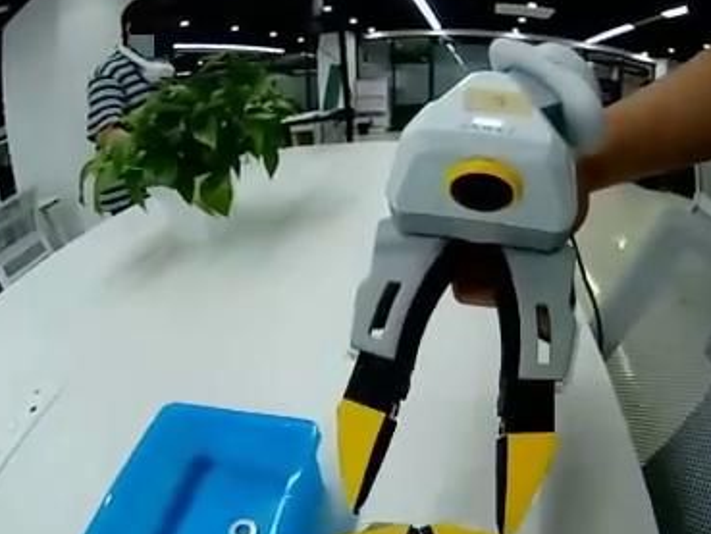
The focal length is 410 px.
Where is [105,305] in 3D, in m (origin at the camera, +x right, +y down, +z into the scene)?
(-0.396, 0.040, 0.553)

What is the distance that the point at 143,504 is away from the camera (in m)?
0.21

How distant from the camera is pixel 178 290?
561 millimetres

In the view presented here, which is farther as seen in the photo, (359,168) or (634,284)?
(359,168)

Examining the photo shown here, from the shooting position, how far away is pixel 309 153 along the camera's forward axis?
1685mm

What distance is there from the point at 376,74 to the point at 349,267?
601.3cm

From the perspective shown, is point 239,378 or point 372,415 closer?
point 372,415

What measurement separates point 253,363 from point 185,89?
535 mm

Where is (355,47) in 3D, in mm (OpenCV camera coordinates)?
(-121, -3425, 5681)

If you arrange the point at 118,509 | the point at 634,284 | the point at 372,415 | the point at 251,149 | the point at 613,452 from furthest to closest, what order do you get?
the point at 251,149 → the point at 634,284 → the point at 613,452 → the point at 118,509 → the point at 372,415

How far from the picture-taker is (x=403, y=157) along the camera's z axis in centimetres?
14.2

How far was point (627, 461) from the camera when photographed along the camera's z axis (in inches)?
8.75

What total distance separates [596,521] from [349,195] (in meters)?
0.83

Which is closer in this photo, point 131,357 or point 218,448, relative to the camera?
point 218,448

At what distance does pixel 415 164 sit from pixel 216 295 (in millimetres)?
446

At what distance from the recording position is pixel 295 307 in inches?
18.69

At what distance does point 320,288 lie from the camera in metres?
0.51

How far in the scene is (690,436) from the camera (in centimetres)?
21.9

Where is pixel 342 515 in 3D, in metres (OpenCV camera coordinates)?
(-0.013, 0.155, 0.223)

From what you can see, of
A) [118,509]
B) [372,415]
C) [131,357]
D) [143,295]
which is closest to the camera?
[372,415]

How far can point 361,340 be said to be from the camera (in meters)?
0.17

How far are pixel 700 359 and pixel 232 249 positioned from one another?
2.203ft

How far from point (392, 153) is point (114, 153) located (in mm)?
1064
